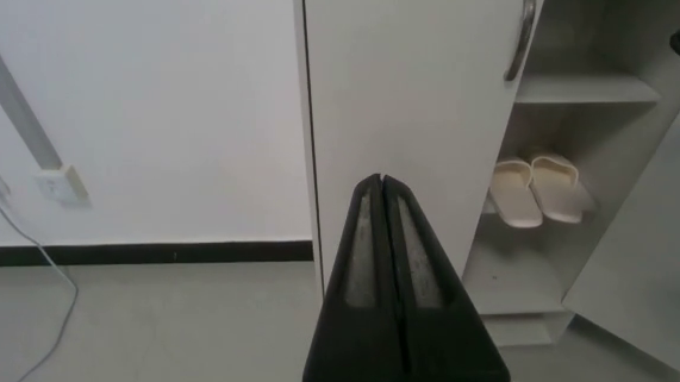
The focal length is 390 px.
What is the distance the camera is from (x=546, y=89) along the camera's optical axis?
0.531 meters

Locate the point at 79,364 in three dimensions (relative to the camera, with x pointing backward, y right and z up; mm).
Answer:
(-794, -533, -356)

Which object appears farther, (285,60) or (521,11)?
(285,60)

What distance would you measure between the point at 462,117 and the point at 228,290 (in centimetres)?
69.8

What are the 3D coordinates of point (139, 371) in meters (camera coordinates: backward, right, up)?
(-0.779, -0.403, -0.364)

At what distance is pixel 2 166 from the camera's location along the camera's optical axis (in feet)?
2.660

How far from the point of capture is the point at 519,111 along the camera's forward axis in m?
0.737

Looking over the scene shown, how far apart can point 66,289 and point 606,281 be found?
114.2 cm

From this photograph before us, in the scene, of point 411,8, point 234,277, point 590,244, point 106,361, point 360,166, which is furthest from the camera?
point 234,277

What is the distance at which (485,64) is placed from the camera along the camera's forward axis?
0.416 m

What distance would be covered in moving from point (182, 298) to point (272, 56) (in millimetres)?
587

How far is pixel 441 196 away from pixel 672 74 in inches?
13.14

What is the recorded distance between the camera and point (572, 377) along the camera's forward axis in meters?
0.761

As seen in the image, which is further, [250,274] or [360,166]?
[250,274]

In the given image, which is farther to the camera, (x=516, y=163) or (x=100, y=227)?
(x=100, y=227)

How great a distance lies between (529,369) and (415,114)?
0.633 m

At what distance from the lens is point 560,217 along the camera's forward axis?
23.67 inches

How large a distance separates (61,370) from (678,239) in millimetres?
1113

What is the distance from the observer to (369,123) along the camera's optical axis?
450mm

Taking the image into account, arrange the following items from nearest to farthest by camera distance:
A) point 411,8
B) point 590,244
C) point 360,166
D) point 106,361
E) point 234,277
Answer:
point 411,8 < point 360,166 < point 590,244 < point 106,361 < point 234,277

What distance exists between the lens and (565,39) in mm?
668

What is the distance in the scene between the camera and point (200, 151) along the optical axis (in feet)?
2.595

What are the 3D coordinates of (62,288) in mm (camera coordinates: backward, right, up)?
(-936, -663, -234)
